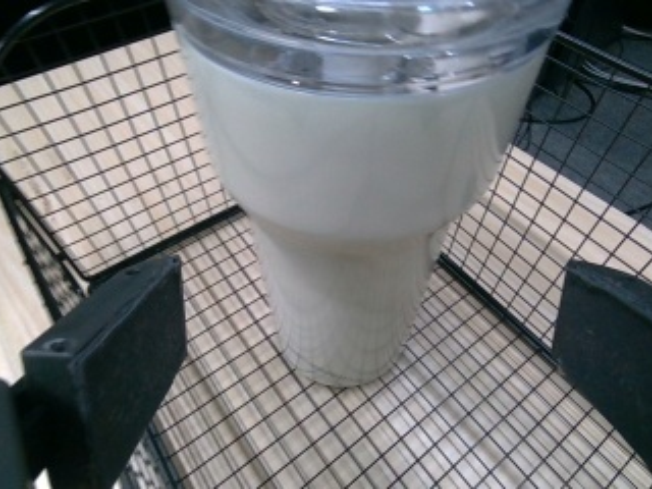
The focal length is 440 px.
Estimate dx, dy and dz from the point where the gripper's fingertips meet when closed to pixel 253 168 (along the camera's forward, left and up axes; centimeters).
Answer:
(0.1, 2.7, 2.6)

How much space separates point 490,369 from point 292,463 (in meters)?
0.12

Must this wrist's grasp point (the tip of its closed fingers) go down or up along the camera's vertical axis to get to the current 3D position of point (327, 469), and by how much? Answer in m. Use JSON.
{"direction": "down", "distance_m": 0.109}

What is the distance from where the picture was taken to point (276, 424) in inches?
9.41

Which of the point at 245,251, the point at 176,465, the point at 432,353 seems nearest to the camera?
the point at 176,465

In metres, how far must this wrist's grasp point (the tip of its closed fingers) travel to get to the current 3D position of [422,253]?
0.05

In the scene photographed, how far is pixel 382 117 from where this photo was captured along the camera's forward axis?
3.62 inches

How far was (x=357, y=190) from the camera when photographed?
108 mm

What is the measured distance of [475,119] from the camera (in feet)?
0.33

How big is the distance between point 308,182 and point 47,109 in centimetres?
41.4

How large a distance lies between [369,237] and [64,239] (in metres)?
0.28

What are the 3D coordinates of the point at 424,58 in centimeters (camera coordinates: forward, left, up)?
(8.8, -2.0, 3.7)

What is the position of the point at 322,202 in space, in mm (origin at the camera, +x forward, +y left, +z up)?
(113, 1, 11)

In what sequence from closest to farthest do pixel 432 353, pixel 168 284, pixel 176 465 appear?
1. pixel 168 284
2. pixel 176 465
3. pixel 432 353

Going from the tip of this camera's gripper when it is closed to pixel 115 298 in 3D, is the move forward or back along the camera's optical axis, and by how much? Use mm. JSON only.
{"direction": "back", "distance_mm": 39}

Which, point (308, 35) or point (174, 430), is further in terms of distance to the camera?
point (174, 430)

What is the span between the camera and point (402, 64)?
87mm

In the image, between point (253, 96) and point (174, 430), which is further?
point (174, 430)

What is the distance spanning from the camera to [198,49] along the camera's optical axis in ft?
0.33

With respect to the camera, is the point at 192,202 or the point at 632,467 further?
the point at 192,202

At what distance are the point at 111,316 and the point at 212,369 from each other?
0.20 metres

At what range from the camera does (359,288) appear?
158mm

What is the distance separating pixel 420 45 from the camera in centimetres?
8.7

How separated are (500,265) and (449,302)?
5.1 centimetres

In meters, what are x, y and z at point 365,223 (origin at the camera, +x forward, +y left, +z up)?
(0.117, -0.010, 0.006)

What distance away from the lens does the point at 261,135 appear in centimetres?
10.3

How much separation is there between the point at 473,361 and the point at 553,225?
0.449 feet
